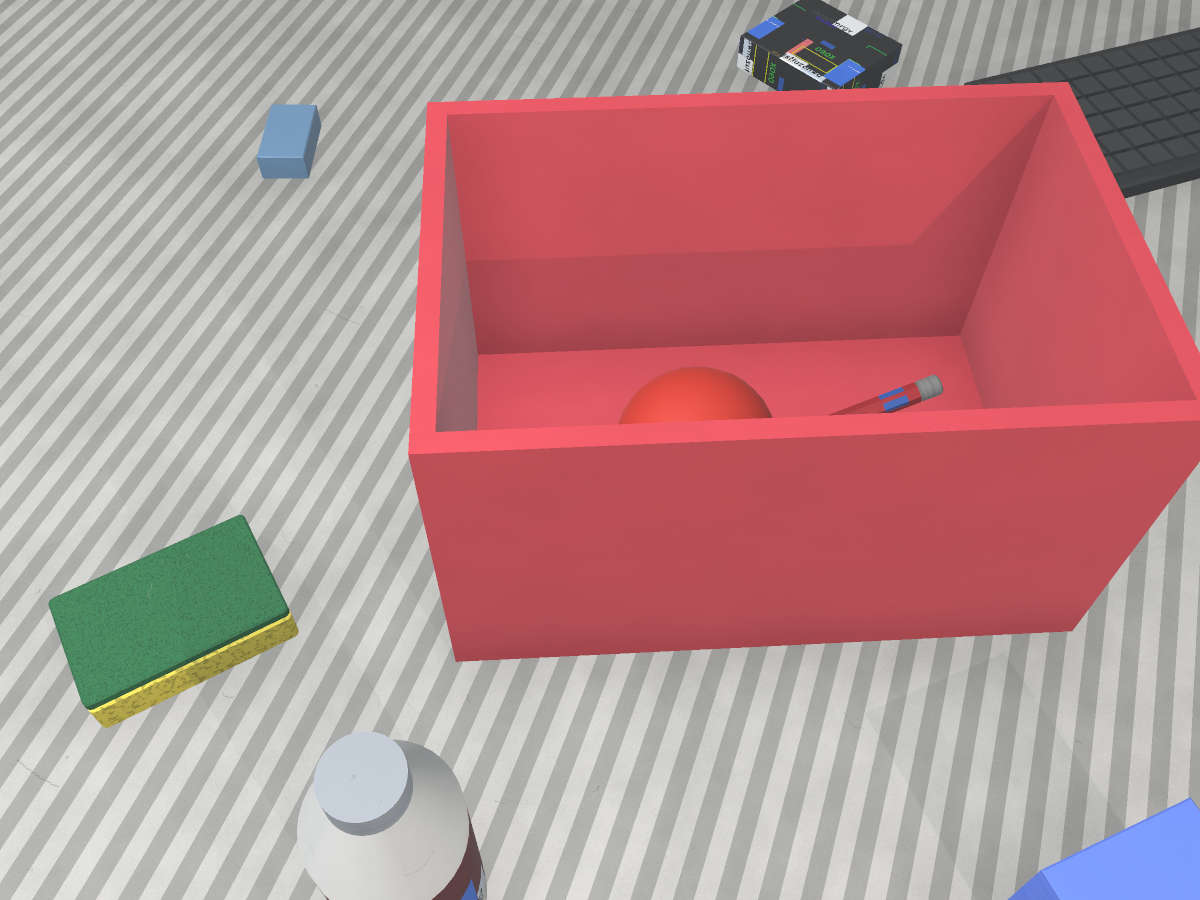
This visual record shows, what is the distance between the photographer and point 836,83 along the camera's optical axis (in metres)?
0.760

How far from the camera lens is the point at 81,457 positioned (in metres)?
0.608

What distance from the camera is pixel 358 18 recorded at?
2.780 ft

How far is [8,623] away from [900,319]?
1.629ft

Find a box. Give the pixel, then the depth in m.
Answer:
(817,50), 0.781 m

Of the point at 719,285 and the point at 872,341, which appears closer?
the point at 719,285

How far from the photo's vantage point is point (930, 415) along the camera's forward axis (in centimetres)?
41.2

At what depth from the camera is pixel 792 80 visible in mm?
780

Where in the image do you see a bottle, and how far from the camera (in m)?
(388,825), 0.362 m

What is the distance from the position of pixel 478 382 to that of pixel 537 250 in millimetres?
91

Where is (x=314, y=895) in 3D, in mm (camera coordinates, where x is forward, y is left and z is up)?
(475, 121, -188)

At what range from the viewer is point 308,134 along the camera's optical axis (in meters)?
0.740

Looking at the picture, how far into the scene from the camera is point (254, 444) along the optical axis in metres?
0.614

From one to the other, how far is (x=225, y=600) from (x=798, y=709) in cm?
27.3

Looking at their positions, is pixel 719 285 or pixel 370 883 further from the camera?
pixel 719 285

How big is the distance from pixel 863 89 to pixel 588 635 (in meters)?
0.285

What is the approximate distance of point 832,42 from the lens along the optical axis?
2.581 feet

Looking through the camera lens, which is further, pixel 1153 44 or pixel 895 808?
pixel 1153 44

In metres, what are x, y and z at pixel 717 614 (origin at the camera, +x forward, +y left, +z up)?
(0.514, -0.054, -0.075)
